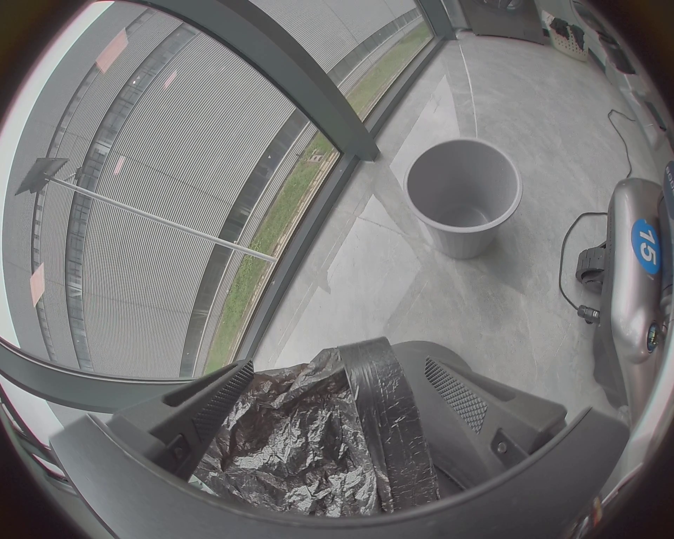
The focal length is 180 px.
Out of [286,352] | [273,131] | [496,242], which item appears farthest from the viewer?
[286,352]

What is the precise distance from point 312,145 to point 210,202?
0.465m

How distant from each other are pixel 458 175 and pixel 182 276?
0.939m

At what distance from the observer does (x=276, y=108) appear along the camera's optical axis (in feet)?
1.623

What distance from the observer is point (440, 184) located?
0.400 meters

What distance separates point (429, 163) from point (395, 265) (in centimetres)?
31.2

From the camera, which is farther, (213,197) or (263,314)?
(263,314)

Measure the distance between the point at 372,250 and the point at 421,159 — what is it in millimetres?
340

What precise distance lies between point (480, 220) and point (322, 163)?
2.168ft

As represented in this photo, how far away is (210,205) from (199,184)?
81 mm

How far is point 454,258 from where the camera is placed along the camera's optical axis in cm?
46.3

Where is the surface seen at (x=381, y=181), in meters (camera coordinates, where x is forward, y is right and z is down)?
(0.672, 0.177, -0.362)

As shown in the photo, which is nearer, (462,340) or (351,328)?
(462,340)

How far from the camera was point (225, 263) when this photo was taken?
25.85 inches

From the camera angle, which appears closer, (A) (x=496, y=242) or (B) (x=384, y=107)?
(A) (x=496, y=242)

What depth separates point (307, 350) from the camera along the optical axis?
2.224 feet

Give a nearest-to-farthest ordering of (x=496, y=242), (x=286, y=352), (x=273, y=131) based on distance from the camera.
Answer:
(x=496, y=242) → (x=273, y=131) → (x=286, y=352)

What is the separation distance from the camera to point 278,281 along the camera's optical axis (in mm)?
809

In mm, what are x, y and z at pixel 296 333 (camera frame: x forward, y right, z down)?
(735, -172, 261)

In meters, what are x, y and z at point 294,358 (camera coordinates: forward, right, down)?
(0.707, -0.178, 0.364)

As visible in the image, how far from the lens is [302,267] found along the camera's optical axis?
0.810 meters

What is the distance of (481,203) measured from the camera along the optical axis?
0.404 metres

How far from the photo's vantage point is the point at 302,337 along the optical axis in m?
0.710
